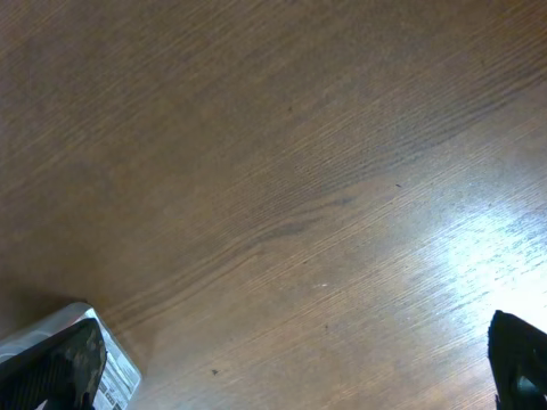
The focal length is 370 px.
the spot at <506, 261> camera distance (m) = 0.348
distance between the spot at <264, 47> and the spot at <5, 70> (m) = 0.232
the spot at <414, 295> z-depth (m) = 0.359
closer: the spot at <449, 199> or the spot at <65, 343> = spot at <65, 343>
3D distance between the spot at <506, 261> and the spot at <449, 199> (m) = 0.085
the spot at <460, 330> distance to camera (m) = 0.365
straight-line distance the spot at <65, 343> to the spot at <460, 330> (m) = 0.380
